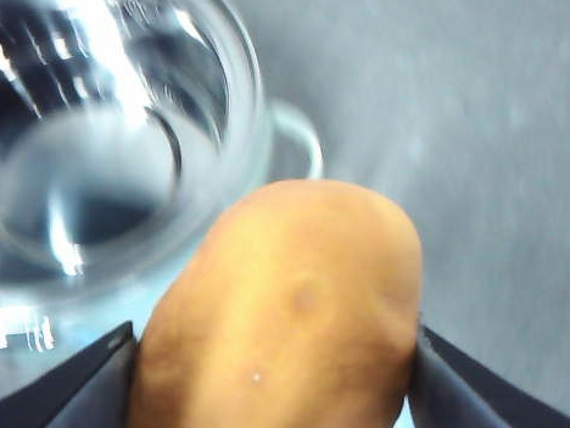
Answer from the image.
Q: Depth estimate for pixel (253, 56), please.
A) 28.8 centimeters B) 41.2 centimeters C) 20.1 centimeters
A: A) 28.8 centimeters
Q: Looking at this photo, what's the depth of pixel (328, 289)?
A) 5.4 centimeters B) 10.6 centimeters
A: B) 10.6 centimeters
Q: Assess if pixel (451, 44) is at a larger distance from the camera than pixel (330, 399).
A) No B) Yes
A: B) Yes
